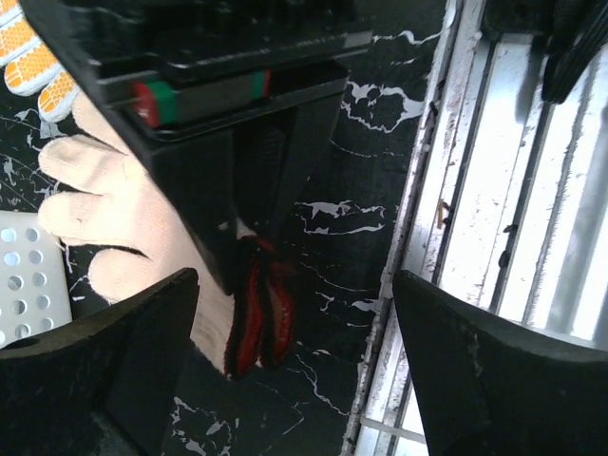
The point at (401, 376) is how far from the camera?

Approx. 19.4 cm.

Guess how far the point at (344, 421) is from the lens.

Approx. 20.4 cm.

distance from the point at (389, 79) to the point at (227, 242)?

Approx. 13.2 cm.

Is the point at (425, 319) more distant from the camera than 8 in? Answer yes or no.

No.

